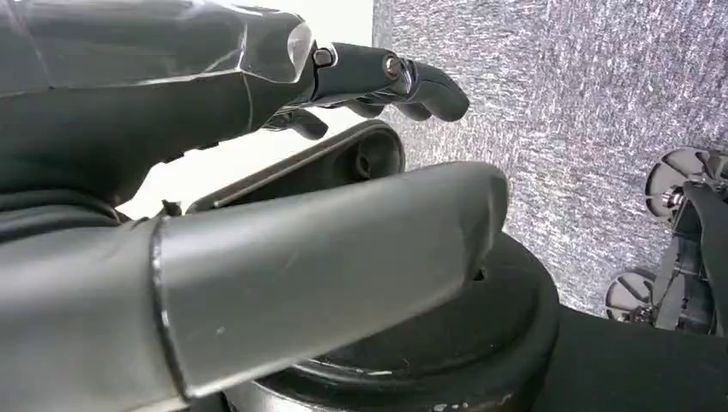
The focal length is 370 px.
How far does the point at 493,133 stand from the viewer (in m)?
0.714

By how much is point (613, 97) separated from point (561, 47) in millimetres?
116

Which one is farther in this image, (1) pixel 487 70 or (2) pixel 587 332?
(1) pixel 487 70

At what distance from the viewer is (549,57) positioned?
1.931ft

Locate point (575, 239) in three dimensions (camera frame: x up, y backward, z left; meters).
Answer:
(-0.051, -0.603, -0.339)

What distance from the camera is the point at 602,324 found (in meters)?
0.153

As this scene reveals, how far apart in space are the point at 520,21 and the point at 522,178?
0.887ft

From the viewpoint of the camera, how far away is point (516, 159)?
67.9cm

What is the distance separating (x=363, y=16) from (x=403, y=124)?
32.5 cm

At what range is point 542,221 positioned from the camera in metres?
0.652

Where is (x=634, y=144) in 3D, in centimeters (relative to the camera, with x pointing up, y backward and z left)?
(8.8, -50.3, -36.5)

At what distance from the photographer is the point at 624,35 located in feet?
1.622

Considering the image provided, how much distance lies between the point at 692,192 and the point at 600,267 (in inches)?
9.38

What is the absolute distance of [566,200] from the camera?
60.6 centimetres

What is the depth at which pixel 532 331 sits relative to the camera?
99 mm

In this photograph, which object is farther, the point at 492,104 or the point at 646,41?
the point at 492,104

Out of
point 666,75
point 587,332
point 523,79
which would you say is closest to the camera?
point 587,332

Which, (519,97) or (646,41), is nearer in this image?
(646,41)

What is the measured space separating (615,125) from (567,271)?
25.1 centimetres

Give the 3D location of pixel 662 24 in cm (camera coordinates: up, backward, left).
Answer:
(23.1, -45.7, -36.7)

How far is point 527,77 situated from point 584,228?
10.68 inches

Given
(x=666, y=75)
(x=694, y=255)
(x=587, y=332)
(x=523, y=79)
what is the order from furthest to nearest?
(x=523, y=79) → (x=666, y=75) → (x=694, y=255) → (x=587, y=332)

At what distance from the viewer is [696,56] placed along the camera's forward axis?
43.4cm
